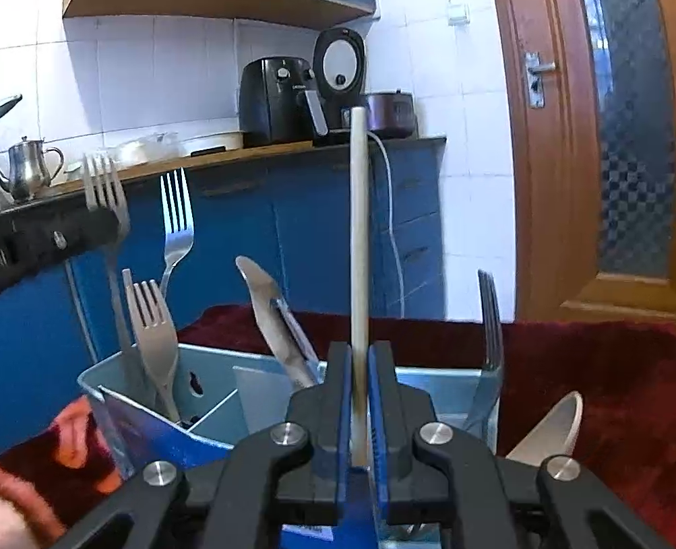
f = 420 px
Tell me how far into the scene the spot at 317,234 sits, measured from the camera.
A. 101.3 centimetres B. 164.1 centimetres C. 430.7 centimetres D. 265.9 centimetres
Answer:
A
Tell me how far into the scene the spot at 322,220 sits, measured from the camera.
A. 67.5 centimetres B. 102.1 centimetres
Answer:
B
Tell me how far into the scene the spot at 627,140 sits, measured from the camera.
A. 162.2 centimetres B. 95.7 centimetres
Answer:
B
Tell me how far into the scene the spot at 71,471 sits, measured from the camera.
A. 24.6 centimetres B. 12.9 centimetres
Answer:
A
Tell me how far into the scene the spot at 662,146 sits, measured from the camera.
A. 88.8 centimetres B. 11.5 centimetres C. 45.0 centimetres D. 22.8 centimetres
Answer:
A
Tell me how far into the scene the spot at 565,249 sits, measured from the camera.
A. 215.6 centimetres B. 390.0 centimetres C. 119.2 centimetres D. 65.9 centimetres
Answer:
C
